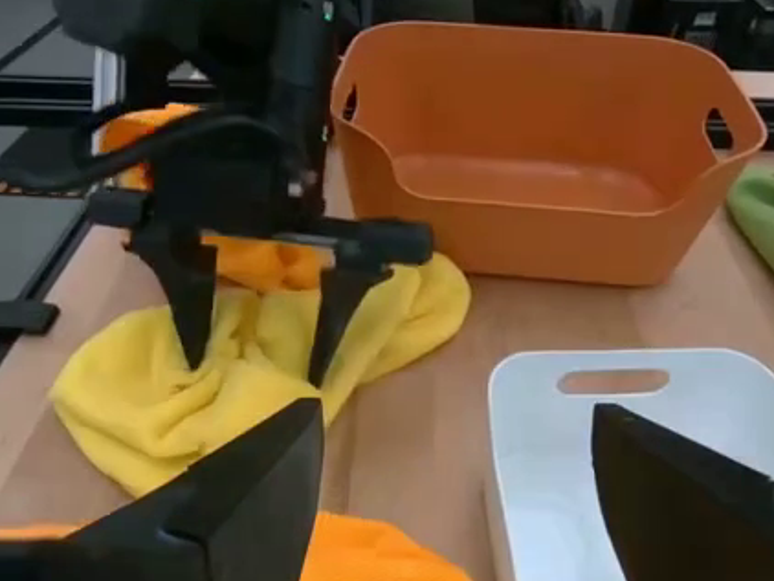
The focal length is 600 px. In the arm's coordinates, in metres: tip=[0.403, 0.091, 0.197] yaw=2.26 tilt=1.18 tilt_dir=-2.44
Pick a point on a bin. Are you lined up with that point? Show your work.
Bin: pixel (554, 482)
Spot straight below the gripper: below the picture
Offset right in the picture ≈ 0.061 m
Offset up in the picture ≈ 0.105 m
Picture right, in the arm's axes = (cos(yaw), sin(yaw)) = (cos(2.26), sin(2.26)) = (-0.636, 0.772)
Picture up, in the arm's axes = (-sin(yaw), cos(yaw)) = (-0.772, -0.636)
Move = offset right × picture right + offset up × picture up = 0.061 × (-0.636, 0.772) + 0.105 × (-0.772, -0.636) = (-0.120, -0.020) m
New position = tip + move = (0.403, 0.091) + (-0.120, -0.020) = (0.283, 0.071) m
Length of the move = √((-0.120)² + (-0.020)²) = 0.122 m
Lined up (within 0.02 m)? 0.122 ≥ 0.02, so no
